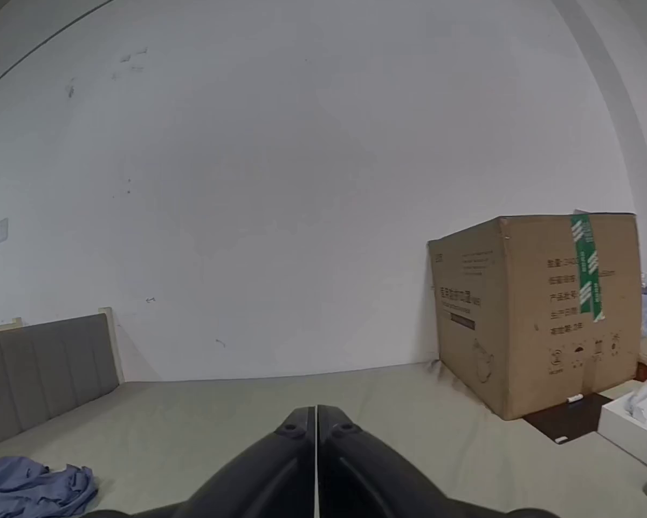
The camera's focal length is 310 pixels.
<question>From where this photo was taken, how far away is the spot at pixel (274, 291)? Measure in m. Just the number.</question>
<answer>1.250</answer>
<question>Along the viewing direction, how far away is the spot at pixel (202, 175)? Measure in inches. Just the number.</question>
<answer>50.9</answer>
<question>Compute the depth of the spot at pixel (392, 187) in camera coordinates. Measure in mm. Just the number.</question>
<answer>1249</answer>
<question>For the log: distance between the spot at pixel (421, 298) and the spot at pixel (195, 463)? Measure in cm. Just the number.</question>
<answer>101.5</answer>
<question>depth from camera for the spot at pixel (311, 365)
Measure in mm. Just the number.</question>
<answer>1224</answer>
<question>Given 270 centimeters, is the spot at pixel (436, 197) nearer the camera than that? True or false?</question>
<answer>true</answer>
